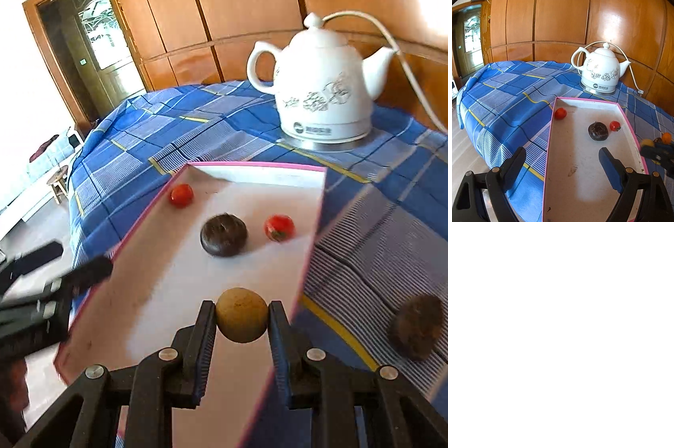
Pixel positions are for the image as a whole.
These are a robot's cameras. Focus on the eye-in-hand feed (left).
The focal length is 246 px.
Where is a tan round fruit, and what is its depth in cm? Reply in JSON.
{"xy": [241, 315], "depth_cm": 10.9}
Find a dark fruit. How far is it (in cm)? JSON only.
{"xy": [416, 327], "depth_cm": 12.9}
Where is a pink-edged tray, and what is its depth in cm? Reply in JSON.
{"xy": [286, 170], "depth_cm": 26.6}
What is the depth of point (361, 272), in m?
0.190
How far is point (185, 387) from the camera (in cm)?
6.6
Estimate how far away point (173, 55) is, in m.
0.792
